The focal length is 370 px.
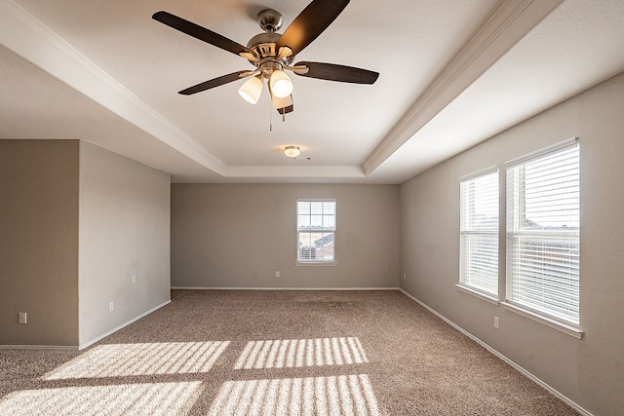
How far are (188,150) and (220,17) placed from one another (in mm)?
2963

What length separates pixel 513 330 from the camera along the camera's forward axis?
3340 millimetres

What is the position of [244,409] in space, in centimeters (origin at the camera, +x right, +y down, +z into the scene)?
(-48, 142, 257)

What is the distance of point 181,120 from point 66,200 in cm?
149

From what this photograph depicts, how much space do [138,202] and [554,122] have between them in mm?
5038

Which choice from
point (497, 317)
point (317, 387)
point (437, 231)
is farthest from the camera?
point (437, 231)

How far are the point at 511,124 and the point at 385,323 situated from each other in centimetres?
290

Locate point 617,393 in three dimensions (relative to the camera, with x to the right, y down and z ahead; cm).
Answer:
(186, 113, 223)

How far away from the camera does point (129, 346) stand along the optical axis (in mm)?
3922

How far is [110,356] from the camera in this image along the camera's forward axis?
3611mm

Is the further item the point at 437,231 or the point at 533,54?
the point at 437,231

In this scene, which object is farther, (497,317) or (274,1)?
(497,317)

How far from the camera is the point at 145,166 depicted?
5.47 metres

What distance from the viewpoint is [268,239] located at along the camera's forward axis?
7.62 m

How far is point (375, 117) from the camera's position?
12.3ft

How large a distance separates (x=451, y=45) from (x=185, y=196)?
21.2 feet

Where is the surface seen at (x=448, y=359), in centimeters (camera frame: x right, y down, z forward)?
(132, 146, 353)

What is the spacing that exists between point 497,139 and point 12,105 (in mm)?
4288

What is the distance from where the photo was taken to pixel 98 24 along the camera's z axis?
206 centimetres

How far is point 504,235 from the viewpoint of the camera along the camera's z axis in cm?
358

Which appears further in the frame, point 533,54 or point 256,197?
point 256,197

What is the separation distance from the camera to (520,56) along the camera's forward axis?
6.55 feet

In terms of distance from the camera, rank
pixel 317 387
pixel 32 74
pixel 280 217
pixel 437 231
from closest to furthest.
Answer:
pixel 32 74 → pixel 317 387 → pixel 437 231 → pixel 280 217
